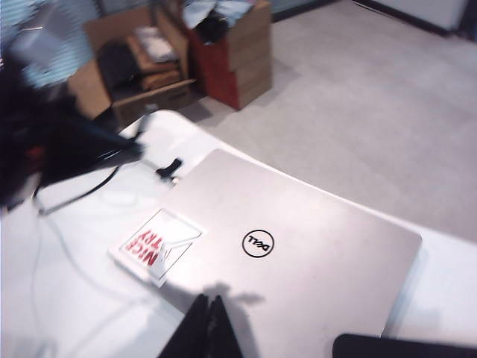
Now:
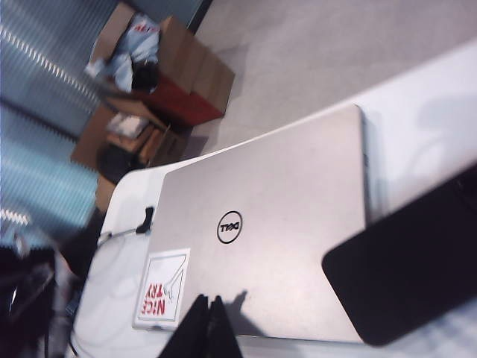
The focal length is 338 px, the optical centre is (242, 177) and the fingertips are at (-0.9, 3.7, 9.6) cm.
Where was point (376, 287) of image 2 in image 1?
out of view
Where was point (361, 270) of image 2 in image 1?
out of view
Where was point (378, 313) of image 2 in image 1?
out of view
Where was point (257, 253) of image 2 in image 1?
[274, 285]
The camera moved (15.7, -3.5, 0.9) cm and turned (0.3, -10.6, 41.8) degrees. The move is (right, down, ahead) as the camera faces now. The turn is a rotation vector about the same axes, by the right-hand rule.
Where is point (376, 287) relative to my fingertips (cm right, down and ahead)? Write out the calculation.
Match in image 1: out of view, so can't triangulate
Depth ≈ 25.7 cm
Right of the camera = (x - centre x) · depth / focal length = (376 - 242) · 25.7 / 338 = 10.2 cm
Down from the camera = (y - centre y) · depth / focal length = (287 - 177) · 25.7 / 338 = 8.4 cm
Offset = (right, down, depth) - fingertips = (10.2, 8.4, 25.7) - (-0.9, 3.7, 9.6) = (11.1, 4.7, 16.1) cm
If I closed now, would that point be between the fingertips? no
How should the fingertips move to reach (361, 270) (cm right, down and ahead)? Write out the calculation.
Match in image 1: out of view, so can't triangulate
Depth ≈ 26.8 cm
Right of the camera ≈ 9.3 cm
Down from the camera ≈ 7.3 cm
Offset = (right, down, depth) - fingertips = (9.3, 7.3, 26.8) - (-0.9, 3.7, 9.6) = (10.2, 3.6, 17.2) cm
If I closed now, would that point be between the fingertips? no
